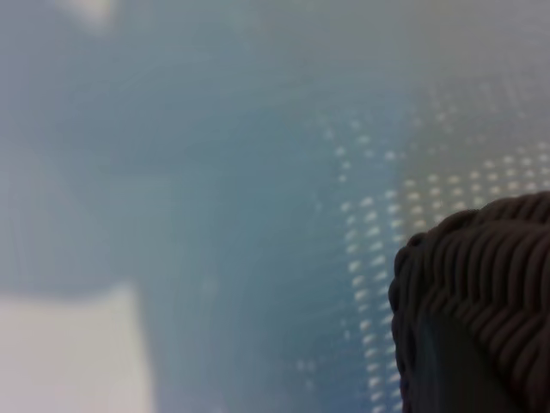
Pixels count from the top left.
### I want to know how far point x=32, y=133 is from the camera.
121 mm

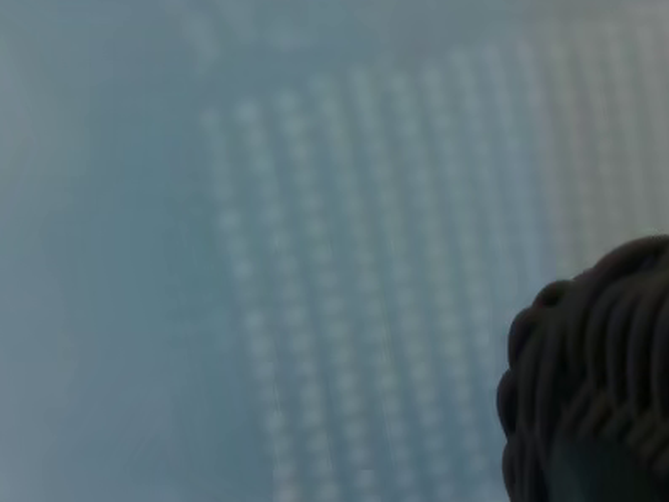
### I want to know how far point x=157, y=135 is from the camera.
202 mm

